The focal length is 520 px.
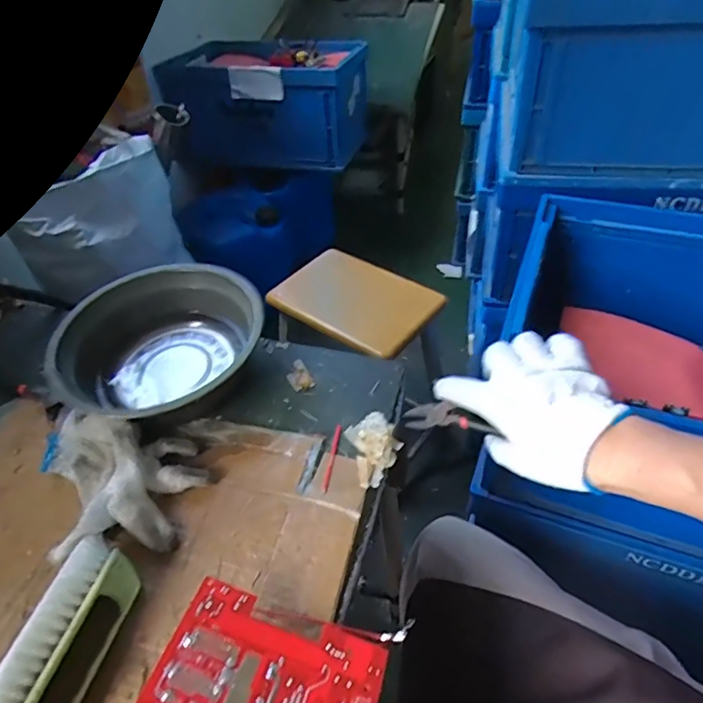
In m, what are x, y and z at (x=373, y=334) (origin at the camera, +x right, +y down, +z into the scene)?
(0.044, -0.033, 1.031)

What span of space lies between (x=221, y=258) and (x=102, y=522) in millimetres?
1050

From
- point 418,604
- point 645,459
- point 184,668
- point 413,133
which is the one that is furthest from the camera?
point 413,133

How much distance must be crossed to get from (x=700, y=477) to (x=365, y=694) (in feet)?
0.803

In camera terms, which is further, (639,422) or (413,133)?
(413,133)

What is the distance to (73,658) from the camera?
332mm

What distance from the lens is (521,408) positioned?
389 millimetres

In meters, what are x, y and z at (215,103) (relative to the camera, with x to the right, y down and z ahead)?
(-0.370, -0.676, 1.415)

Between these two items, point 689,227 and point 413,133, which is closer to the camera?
point 689,227

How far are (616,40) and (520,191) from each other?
206mm

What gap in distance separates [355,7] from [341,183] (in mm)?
656

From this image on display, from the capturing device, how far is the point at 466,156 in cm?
150.2

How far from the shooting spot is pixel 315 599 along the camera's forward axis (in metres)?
0.362

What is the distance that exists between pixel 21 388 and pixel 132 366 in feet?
0.392

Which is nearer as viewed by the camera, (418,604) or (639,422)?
(639,422)

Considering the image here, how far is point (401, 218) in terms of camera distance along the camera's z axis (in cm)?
203.5

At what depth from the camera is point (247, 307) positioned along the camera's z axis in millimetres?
502

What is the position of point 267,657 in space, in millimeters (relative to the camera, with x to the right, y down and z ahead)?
(-51, 186, 315)

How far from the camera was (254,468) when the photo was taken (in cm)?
43.7

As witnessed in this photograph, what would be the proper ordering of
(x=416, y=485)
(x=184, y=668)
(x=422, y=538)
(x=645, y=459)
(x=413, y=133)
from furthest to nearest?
(x=413, y=133) → (x=416, y=485) → (x=422, y=538) → (x=645, y=459) → (x=184, y=668)

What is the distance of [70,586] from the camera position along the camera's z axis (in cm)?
32.9

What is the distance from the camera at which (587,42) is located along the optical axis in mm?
631

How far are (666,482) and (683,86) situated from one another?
0.583 m
